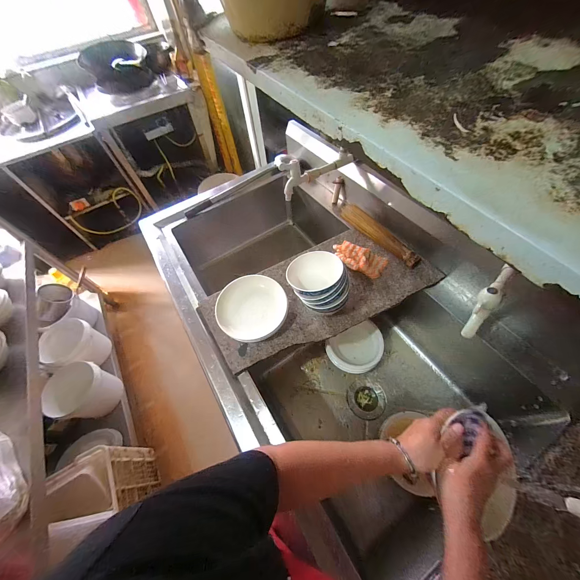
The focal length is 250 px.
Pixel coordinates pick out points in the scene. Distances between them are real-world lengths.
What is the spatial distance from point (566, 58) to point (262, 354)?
24.26 inches

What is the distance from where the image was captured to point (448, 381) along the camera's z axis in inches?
27.76

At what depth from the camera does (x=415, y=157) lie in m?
0.22

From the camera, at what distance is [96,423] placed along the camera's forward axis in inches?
43.17

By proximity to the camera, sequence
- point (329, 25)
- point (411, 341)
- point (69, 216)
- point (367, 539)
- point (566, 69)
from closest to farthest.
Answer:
point (566, 69), point (329, 25), point (367, 539), point (411, 341), point (69, 216)

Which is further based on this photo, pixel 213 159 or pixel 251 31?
pixel 213 159

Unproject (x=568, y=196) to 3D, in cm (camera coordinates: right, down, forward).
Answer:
(20.0, -6.7, 17.8)

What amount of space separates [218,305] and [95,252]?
5.519 feet

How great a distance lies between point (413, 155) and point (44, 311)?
5.168 feet

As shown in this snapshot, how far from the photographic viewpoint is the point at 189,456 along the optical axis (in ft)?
3.50

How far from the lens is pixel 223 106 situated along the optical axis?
140.1 cm

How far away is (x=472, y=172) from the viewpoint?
0.663ft

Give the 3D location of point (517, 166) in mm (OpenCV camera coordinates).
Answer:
(182, -98, 197)

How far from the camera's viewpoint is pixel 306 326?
0.61 metres

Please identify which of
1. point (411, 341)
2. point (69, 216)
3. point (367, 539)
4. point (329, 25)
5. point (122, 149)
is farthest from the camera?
point (69, 216)

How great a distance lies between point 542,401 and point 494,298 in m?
0.30

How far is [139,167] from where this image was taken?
5.378ft

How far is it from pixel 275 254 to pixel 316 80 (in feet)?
2.63

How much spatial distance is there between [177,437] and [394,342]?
1030 millimetres

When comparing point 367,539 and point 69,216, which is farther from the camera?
point 69,216

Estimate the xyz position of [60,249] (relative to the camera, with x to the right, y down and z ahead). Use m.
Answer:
(-1.515, -0.264, 1.629)

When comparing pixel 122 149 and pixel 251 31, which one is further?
pixel 122 149

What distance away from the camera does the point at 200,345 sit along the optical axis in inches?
23.65
